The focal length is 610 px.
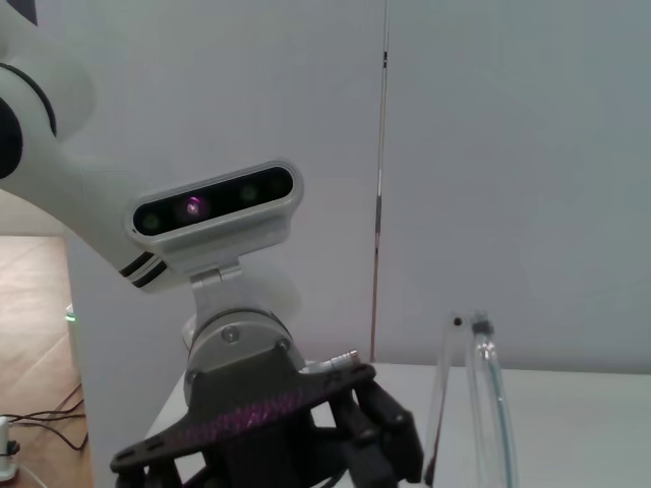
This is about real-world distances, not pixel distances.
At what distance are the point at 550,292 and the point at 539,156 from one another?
168 millimetres

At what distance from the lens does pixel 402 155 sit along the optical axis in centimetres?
69.2

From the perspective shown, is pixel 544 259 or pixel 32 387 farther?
pixel 32 387

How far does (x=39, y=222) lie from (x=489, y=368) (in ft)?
13.768

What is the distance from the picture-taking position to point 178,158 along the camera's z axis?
0.714 m

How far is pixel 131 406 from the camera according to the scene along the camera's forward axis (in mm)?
851

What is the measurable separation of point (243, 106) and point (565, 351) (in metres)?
0.486

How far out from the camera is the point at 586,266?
2.385ft

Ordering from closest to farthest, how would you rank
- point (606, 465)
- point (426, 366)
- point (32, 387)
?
point (606, 465) < point (426, 366) < point (32, 387)

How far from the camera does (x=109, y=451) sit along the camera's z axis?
884 millimetres

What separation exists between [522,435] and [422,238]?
0.239 meters

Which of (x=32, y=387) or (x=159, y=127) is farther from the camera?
(x=32, y=387)

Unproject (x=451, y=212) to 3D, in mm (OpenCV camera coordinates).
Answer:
(137, -38, 712)

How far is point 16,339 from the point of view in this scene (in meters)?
2.594

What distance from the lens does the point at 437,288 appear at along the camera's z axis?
0.746 metres

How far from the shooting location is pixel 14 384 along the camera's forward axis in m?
2.233

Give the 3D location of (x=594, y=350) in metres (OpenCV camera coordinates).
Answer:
(0.322, 0.128, 0.763)

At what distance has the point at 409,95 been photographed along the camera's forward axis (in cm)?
66.9

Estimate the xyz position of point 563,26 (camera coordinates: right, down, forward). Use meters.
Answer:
(0.237, -0.225, 0.639)

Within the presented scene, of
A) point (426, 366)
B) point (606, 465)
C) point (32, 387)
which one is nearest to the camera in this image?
point (606, 465)

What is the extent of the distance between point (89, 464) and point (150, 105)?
1.469 metres

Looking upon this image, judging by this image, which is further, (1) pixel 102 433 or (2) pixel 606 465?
(1) pixel 102 433
